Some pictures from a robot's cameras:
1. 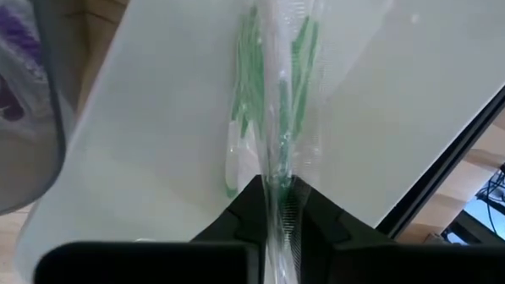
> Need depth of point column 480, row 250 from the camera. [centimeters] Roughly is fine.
4
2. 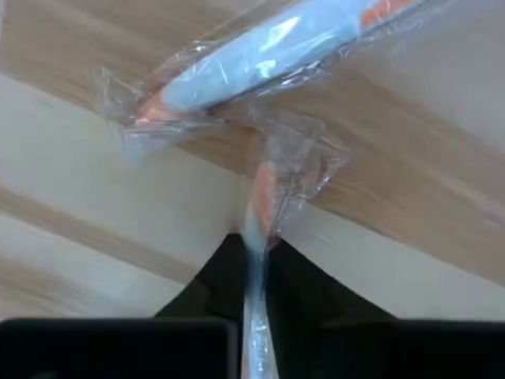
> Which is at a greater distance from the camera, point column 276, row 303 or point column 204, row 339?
point column 276, row 303
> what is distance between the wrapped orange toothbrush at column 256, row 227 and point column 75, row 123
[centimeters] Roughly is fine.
5
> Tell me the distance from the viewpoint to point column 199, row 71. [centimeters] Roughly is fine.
8
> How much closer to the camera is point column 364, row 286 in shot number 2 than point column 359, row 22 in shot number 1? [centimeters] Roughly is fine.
4
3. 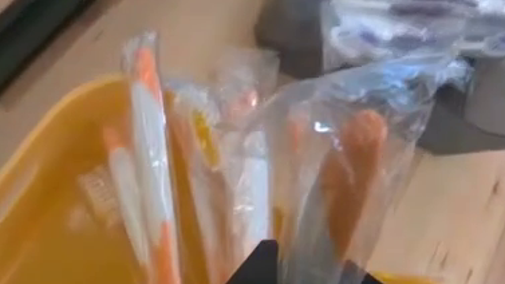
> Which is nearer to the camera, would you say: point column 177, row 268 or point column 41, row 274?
point column 177, row 268
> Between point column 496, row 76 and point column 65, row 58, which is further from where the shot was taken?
point column 496, row 76
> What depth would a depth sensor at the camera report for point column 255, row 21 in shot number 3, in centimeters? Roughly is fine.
28
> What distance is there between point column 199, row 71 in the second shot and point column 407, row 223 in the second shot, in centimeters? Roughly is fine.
7
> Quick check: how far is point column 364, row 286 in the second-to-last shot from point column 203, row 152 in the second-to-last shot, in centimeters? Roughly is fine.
6
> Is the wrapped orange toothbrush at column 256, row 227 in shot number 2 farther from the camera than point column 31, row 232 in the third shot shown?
No.
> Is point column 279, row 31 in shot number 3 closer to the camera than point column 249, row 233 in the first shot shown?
No.
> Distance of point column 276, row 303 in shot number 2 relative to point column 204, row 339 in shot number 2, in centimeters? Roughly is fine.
5
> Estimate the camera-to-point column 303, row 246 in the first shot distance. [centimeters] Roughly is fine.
8
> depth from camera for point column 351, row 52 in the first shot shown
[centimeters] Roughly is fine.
15
